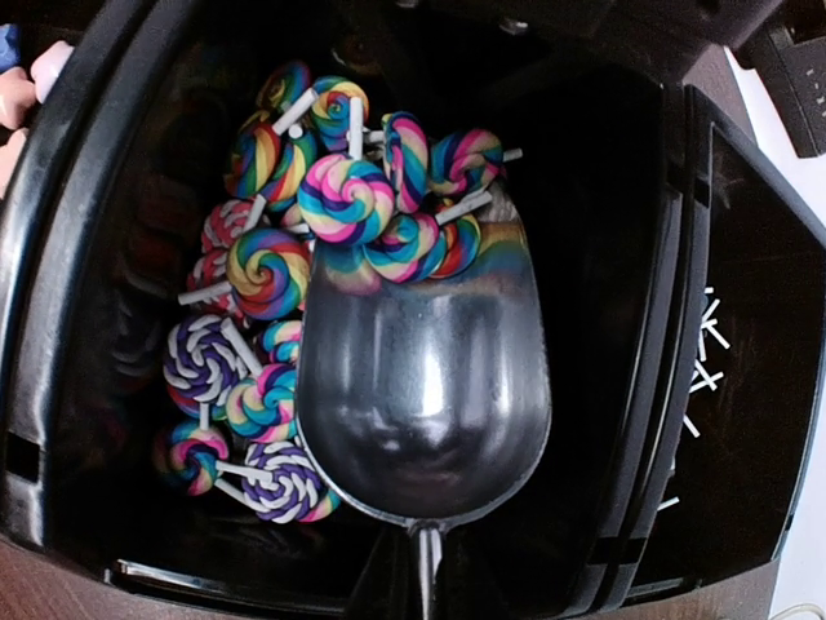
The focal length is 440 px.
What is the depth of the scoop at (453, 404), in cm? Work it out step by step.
True size ≈ 5.8 cm
Edges: (299, 431), (549, 389)
Size in the image = √((549 - 299)² + (431 - 389)²) = 254 px
Distance from the camera = focal length · true size / size in the image = 440 · 5.8 / 254 = 10.0 cm
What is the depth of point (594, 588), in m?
0.08
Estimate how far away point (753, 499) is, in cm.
14.0
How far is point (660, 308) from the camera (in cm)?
8.8
